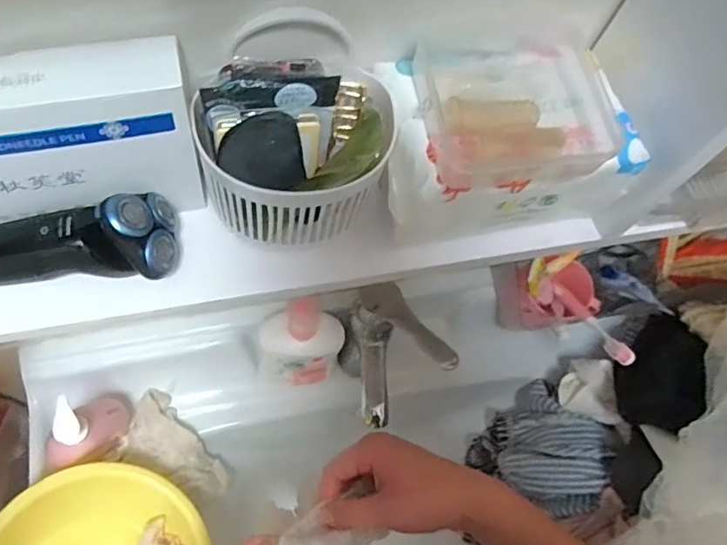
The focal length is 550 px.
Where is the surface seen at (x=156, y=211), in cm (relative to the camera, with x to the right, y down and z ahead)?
(-13.1, -3.9, 33.0)

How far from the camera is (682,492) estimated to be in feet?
1.730

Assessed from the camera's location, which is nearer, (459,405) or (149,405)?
(149,405)

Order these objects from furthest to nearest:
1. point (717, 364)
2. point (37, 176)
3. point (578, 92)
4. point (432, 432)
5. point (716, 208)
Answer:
point (432, 432), point (717, 364), point (716, 208), point (578, 92), point (37, 176)

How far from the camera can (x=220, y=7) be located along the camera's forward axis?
436 mm

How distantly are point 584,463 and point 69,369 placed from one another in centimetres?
59.1

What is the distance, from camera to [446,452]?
792 mm

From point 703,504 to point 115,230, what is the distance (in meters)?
0.533

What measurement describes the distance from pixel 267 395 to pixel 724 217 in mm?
507

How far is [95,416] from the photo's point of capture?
52.5 centimetres

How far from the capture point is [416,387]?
0.771m

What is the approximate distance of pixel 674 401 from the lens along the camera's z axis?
57.8 centimetres

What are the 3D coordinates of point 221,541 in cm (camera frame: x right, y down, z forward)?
(-16.8, 31.9, 63.3)

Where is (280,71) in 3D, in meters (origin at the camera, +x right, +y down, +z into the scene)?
(-0.047, -0.114, 0.305)

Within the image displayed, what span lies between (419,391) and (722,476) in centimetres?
34.5

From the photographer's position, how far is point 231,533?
0.653 m

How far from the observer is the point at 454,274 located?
74.5 cm

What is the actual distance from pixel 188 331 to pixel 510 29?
0.476 m

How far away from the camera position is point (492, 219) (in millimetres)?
376

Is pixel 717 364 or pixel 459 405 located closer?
pixel 717 364

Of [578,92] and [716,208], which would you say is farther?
[716,208]

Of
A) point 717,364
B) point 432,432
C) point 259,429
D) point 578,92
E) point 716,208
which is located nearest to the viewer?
point 578,92

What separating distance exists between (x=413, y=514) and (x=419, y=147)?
0.278m
